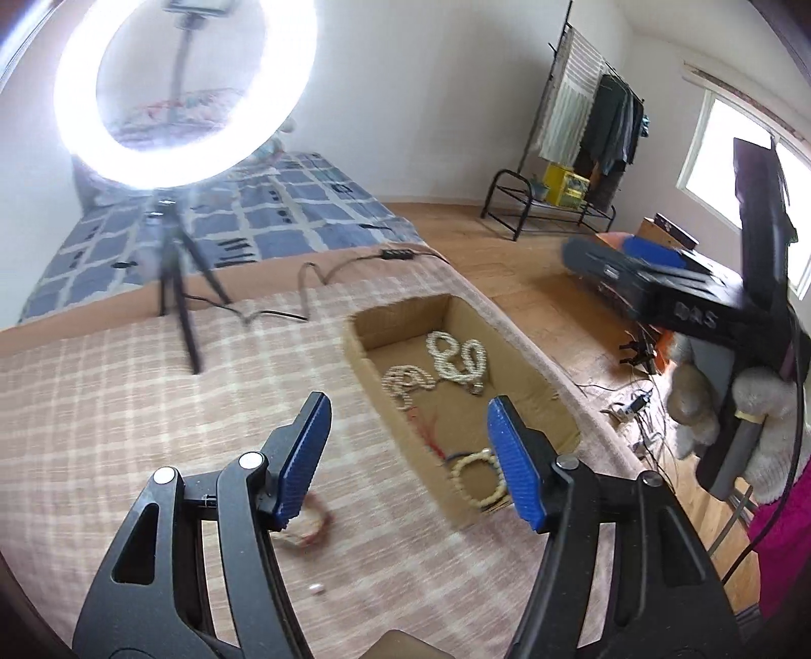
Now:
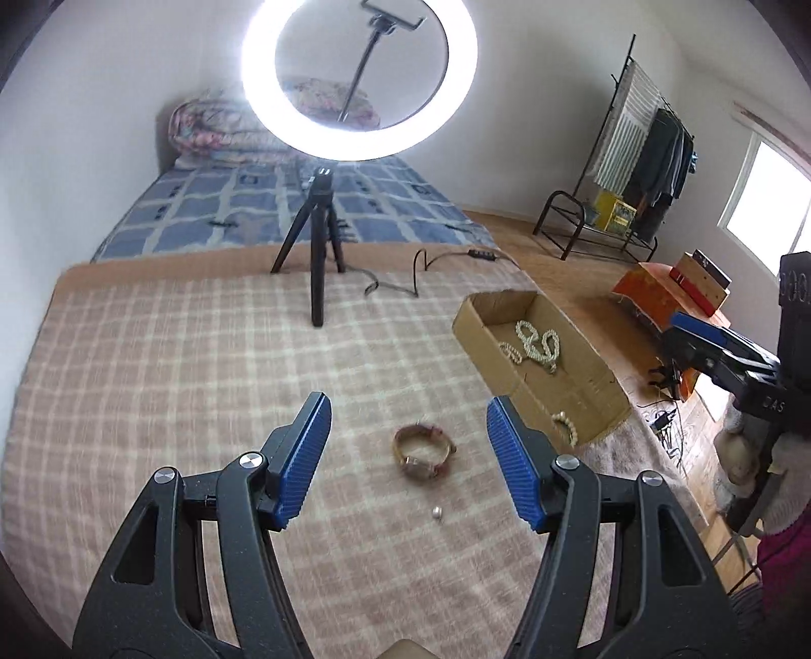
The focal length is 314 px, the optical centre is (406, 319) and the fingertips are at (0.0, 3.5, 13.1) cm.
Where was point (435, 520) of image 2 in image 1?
[315, 596]
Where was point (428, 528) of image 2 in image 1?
[307, 604]
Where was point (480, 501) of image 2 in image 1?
[371, 573]
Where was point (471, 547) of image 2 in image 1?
[362, 624]
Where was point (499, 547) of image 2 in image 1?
[399, 624]
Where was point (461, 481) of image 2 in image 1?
[343, 551]
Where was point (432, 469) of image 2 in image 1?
[302, 541]
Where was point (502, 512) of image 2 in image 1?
[402, 583]
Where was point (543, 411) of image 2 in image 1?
[433, 462]
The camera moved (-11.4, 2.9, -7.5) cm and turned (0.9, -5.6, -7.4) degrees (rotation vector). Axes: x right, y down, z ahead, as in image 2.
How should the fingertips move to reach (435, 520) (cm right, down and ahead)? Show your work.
In image 1: (315, 596)
Lens distortion: too large to triangulate
Estimated depth ~ 25.1 cm
Right of the camera ~ 2.8 cm
Down from the camera ~ 19.0 cm
Offset = (right, down, depth) - fingertips = (2.8, 19.0, 25.1) - (0.0, 3.5, 13.1) = (2.8, 15.5, 12.0) cm
Between the fingers? no
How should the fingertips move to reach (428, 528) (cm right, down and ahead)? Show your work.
In image 1: (307, 604)
Lens distortion: too large to triangulate
Estimated depth ~ 24.3 cm
Right of the camera ~ 2.0 cm
Down from the camera ~ 19.4 cm
Offset = (right, down, depth) - fingertips = (2.0, 19.4, 24.3) - (0.0, 3.5, 13.1) = (2.0, 15.9, 11.2) cm
Between the fingers? no
